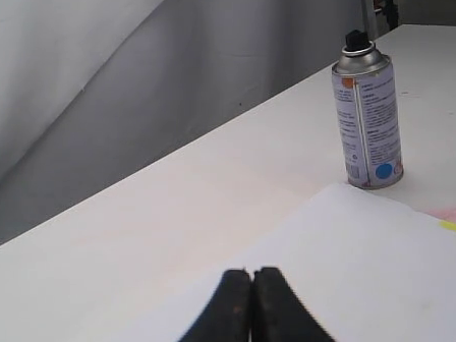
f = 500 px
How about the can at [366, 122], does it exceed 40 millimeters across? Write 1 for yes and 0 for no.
1
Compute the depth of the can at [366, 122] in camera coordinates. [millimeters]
around 496 millimeters
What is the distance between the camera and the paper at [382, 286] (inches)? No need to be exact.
around 16 inches
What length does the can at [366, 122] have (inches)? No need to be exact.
around 6 inches
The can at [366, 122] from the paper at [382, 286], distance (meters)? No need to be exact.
around 0.17 meters
